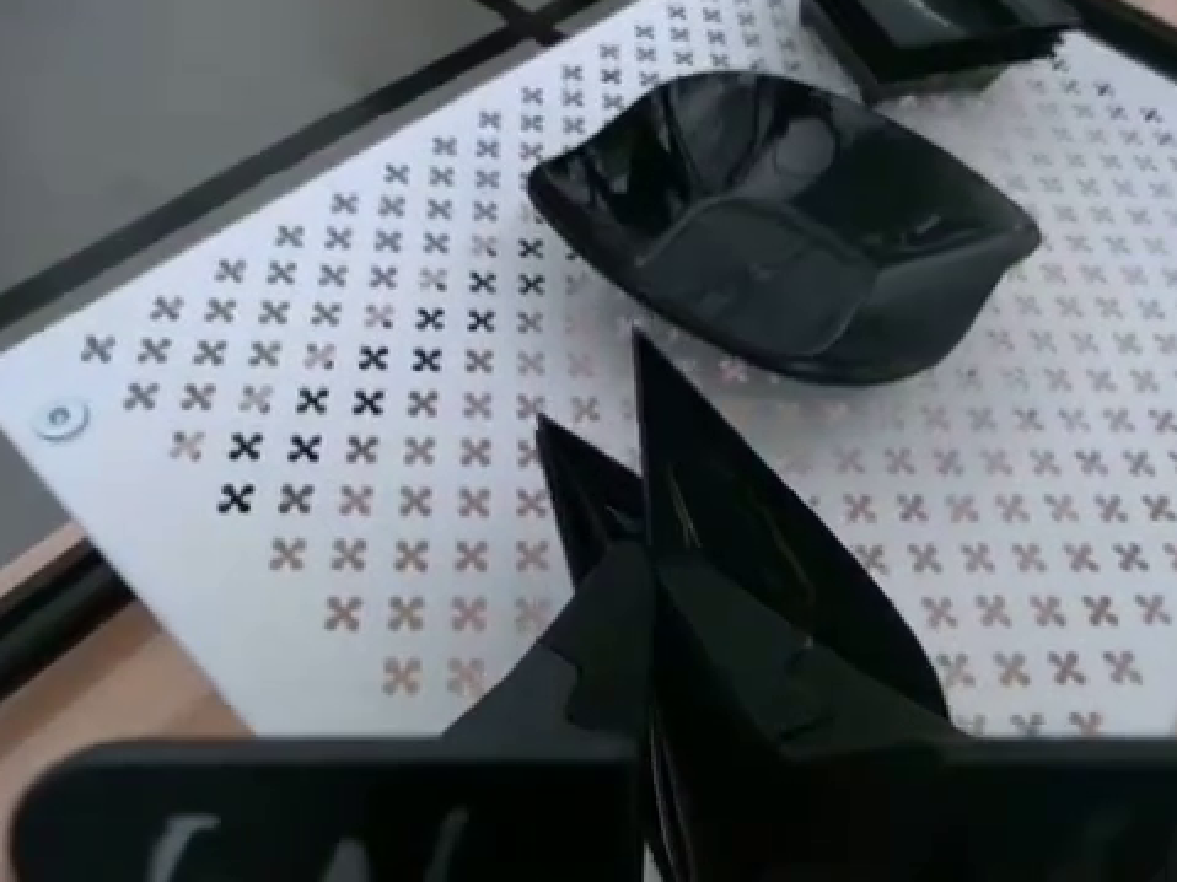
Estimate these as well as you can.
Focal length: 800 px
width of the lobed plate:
8.9cm
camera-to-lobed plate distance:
16.5cm
